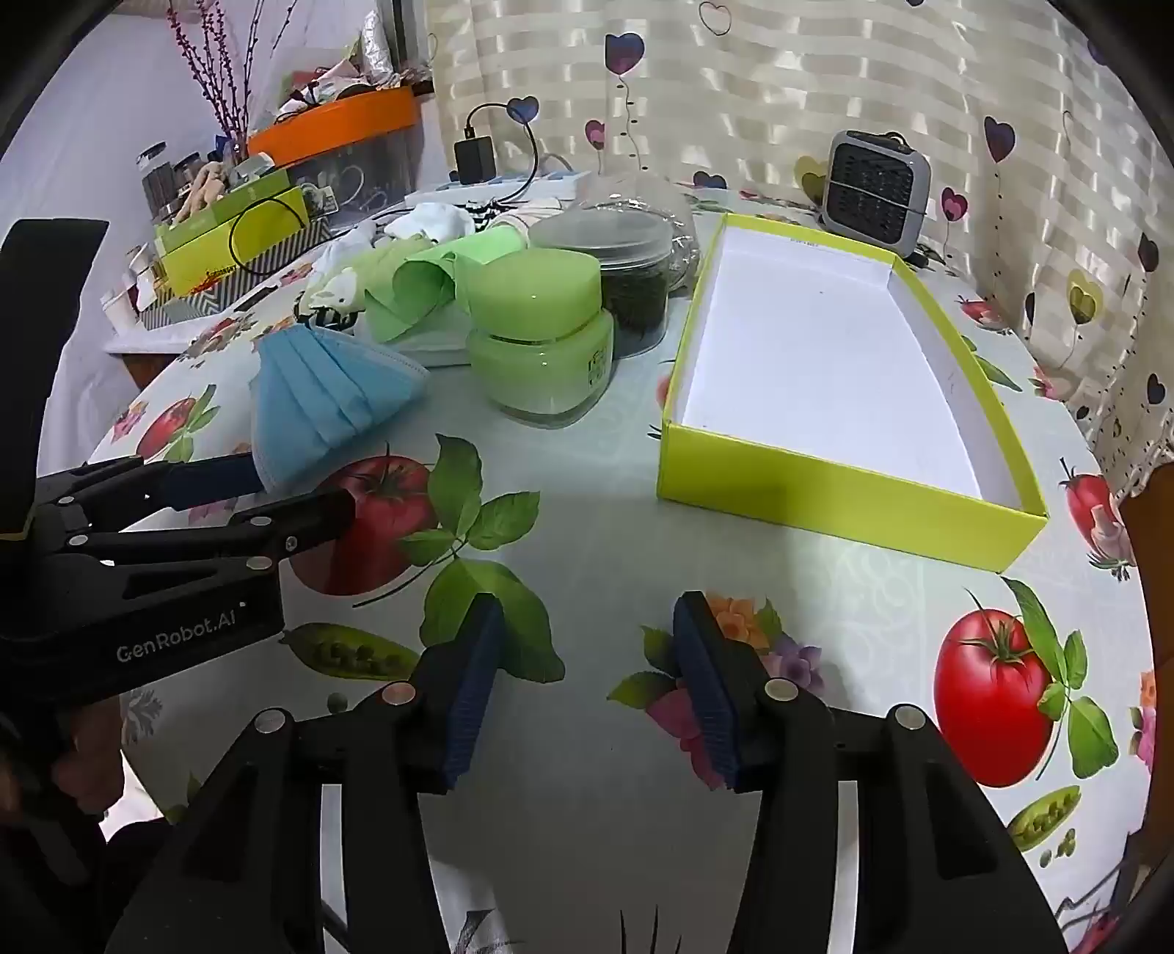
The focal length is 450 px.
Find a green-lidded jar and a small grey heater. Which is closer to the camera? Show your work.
Green-lidded jar: pixel (540, 339), depth: about 15.2 cm
Small grey heater: pixel (878, 183), depth: about 30.6 cm
Comparison: 15.2 < 30.6
Closer to the camera: green-lidded jar
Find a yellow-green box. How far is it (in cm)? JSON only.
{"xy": [279, 216], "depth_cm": 43.6}
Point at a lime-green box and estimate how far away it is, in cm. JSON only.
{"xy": [829, 402], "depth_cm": 18.7}
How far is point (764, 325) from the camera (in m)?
0.232
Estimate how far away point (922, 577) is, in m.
0.126
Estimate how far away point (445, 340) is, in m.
0.211
